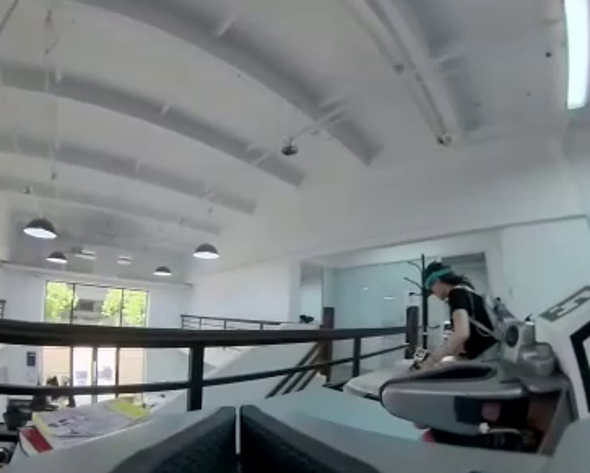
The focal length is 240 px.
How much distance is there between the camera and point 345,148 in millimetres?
3907

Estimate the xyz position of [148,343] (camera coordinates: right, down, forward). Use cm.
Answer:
(-53.7, 38.7, 74.1)

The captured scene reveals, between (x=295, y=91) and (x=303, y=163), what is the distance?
5.587ft

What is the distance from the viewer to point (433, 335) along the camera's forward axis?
2433mm

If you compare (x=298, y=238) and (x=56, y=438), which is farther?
(x=298, y=238)

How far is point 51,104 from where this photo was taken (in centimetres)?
230.6

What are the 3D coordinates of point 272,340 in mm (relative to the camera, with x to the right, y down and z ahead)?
(-107, 546, 1217)

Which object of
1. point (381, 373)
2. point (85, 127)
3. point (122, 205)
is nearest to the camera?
point (381, 373)

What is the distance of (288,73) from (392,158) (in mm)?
2198

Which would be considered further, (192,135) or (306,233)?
(306,233)

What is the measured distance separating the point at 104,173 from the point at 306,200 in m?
3.93

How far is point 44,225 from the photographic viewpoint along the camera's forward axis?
260.0cm

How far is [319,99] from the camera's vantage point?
3200 mm

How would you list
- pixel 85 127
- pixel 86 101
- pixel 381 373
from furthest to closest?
pixel 85 127, pixel 86 101, pixel 381 373

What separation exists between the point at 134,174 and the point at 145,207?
131.3 cm

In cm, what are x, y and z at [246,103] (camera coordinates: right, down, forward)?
(-59.2, -184.4, 325.5)

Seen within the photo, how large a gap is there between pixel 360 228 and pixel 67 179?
219.57 inches

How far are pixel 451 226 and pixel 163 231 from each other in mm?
6173

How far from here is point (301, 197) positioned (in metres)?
5.36

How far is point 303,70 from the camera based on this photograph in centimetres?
276.0

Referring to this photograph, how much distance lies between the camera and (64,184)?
3694mm

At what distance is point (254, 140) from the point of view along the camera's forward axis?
4.04 metres

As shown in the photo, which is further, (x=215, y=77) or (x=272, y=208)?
(x=272, y=208)
